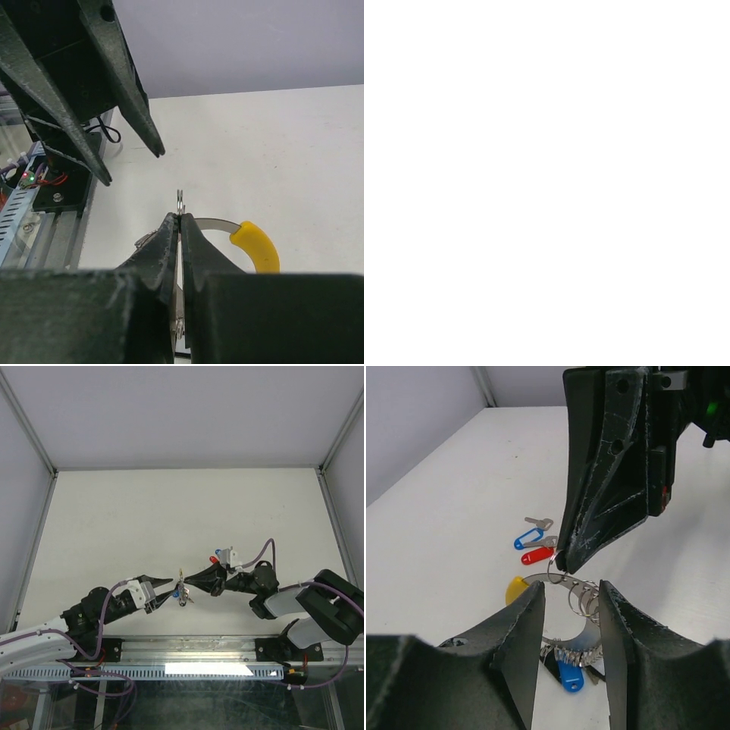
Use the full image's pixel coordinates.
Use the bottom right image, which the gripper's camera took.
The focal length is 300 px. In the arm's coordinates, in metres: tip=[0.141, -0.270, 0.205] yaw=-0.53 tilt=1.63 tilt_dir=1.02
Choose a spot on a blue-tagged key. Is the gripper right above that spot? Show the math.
Blue-tagged key: at (571, 675)
Spot straight below the gripper: (612, 700)
Error right in the picture: about -0.039 m
Error up in the picture: about 0.023 m
Picture right, in the arm's axes = (cos(yaw), sin(yaw)) = (cos(-0.53), sin(-0.53)) = (0.863, -0.506)
Picture up, in the arm's axes = (-sin(yaw), cos(yaw)) = (0.506, 0.863)
Move = error right * picture right + error up * picture up = -0.039 * (0.863, -0.506) + 0.023 * (0.506, 0.863) = (-0.022, 0.040) m
Goal = tip + move = (0.141, -0.270) + (-0.022, 0.040) = (0.119, -0.230) m
Length of the move = sqrt((-0.022)^2 + 0.040^2) = 0.046 m
Lined up (within 0.02 m)? 0.046 >= 0.02, so no
